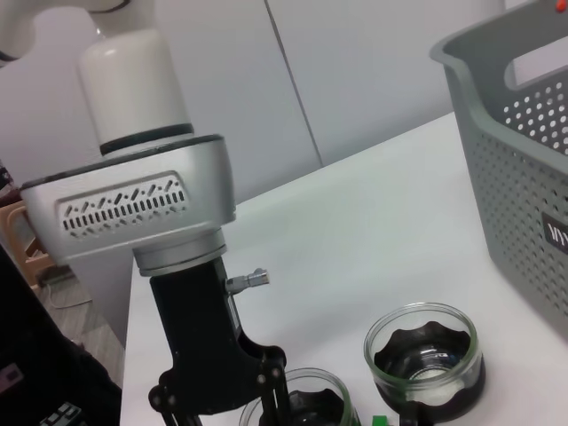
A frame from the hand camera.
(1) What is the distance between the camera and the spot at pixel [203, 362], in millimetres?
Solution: Close to 307 millimetres.
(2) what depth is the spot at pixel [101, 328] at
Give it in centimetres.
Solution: It's 208.4 centimetres away.
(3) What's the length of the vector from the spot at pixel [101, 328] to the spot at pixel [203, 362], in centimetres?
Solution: roughly 193.3 centimetres
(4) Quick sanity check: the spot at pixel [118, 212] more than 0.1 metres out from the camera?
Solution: yes
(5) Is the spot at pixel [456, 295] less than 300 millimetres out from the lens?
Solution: no
